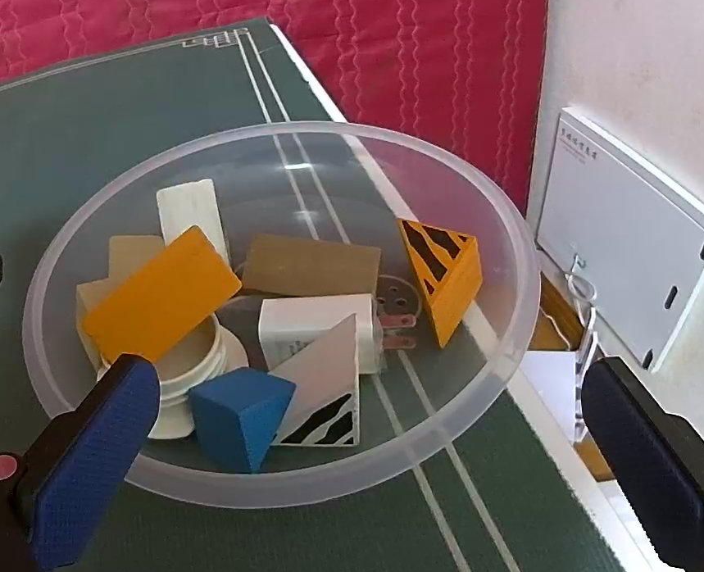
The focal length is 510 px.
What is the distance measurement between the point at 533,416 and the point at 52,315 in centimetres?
20.4

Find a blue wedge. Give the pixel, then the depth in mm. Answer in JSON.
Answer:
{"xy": [239, 413], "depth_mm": 157}

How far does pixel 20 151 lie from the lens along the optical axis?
1.226 feet

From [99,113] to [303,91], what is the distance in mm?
199

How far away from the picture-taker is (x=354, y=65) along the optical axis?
723 millimetres

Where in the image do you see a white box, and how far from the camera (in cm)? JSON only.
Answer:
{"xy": [628, 247], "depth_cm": 77.3}

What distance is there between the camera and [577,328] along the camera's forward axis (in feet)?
3.23

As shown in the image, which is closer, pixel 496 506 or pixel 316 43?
pixel 496 506

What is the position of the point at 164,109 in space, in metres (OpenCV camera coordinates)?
(-0.168, -0.151, 0.407)

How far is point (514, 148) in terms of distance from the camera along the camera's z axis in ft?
3.09

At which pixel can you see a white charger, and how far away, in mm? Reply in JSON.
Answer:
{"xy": [317, 324], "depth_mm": 184}

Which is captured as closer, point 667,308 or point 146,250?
point 146,250

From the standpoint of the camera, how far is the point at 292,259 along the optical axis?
0.22m

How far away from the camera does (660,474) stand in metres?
0.07

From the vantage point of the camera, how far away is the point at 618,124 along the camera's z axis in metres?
0.73

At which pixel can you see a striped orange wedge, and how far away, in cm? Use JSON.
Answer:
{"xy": [443, 271], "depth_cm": 19.9}

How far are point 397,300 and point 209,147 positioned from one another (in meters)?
0.15

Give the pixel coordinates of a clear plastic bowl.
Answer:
(155, 474)

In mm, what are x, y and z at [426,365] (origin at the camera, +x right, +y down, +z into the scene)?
(30, 33, 204)

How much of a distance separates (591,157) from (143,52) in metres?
0.74

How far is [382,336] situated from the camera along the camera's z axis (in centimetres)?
20.7

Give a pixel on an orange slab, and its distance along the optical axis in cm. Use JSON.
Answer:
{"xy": [161, 296], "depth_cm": 18.0}

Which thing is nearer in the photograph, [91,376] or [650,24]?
[91,376]
